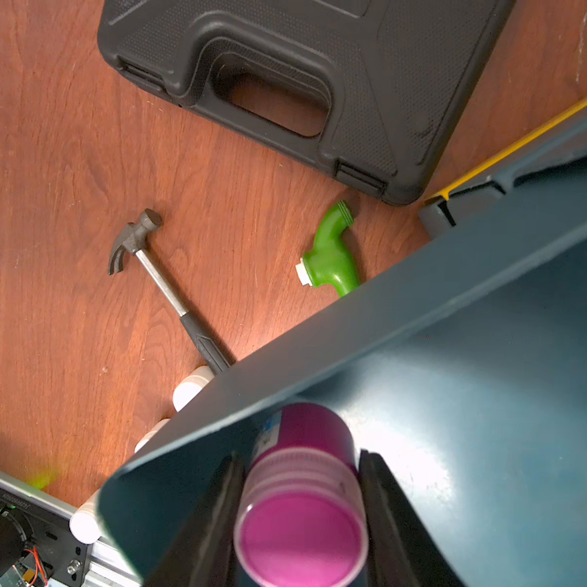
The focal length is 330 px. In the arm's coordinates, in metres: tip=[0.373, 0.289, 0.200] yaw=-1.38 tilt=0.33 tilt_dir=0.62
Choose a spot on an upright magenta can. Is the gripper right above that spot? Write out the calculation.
Upright magenta can: at (303, 539)
Going straight down, the gripper lands at: (308, 477)
Error right in the image ≈ 0.002 m
Error up in the image ≈ 0.007 m (measured in the arm's xy plane; from this camera angle, the point appears below the landing spot)
Image right, in the arm's axes = (cos(yaw), sin(yaw)) = (cos(-1.38), sin(-1.38)) = (0.190, -0.982)
Image up, in the arm's axes = (-sin(yaw), cos(yaw)) = (0.982, 0.190)
Move = error right · image right + error up · image up = 0.002 · (0.190, -0.982) + 0.007 · (0.982, 0.190) = (0.007, -0.001) m
New position = tip + move = (0.373, 0.289) + (0.007, -0.001) = (0.380, 0.288) m
Length of the move = √(0.007² + (-0.001)²) = 0.007 m
Lined up (within 0.02 m)? 0.007 < 0.02, so yes
